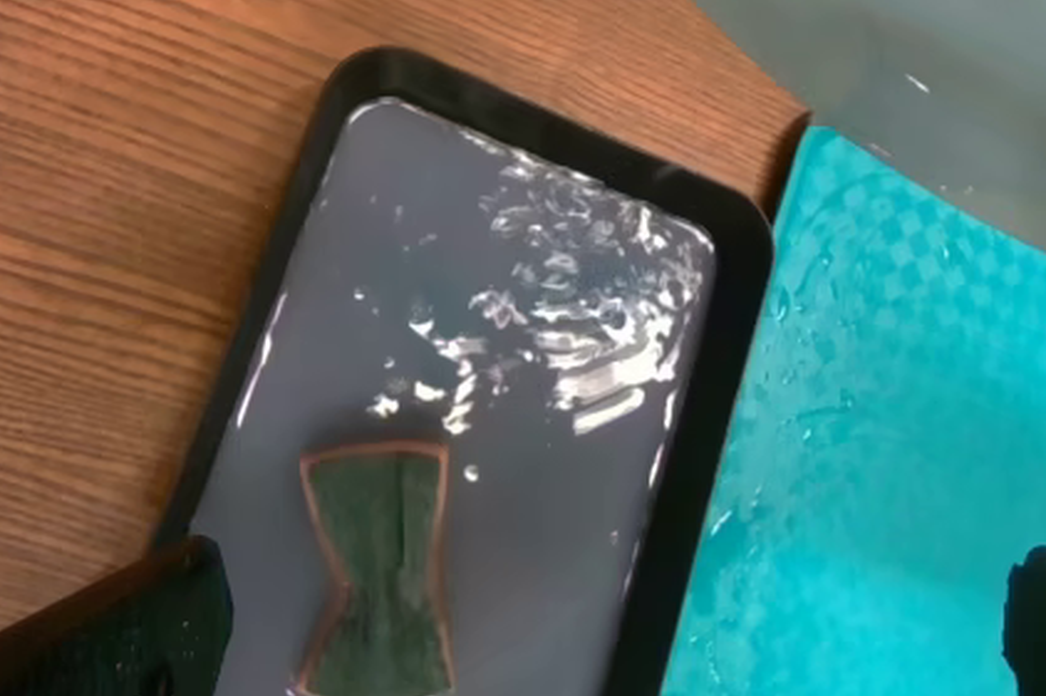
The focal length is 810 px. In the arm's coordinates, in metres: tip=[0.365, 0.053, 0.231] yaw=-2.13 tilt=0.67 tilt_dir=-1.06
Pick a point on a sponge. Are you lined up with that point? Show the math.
Sponge: pixel (375, 578)
Where the gripper would land if lowered straight down: (412, 453)
Offset right in the image ≈ -0.010 m
Offset up in the image ≈ -0.044 m
Image right, in the arm's axes = (cos(yaw), sin(yaw)) = (cos(-2.13), sin(-2.13)) = (-0.531, -0.848)
Image up, in the arm's axes = (-sin(yaw), cos(yaw)) = (0.848, -0.531)
Move = offset right × image right + offset up × image up = -0.010 × (-0.531, -0.848) + (-0.044) × (0.848, -0.531) = (-0.032, 0.032) m
Goal = tip + move = (0.365, 0.053) + (-0.032, 0.032) = (0.333, 0.085) m
Length of the move = √((-0.032)² + 0.032²) = 0.045 m
Lined up (within 0.02 m)? 0.045 ≥ 0.02, so no
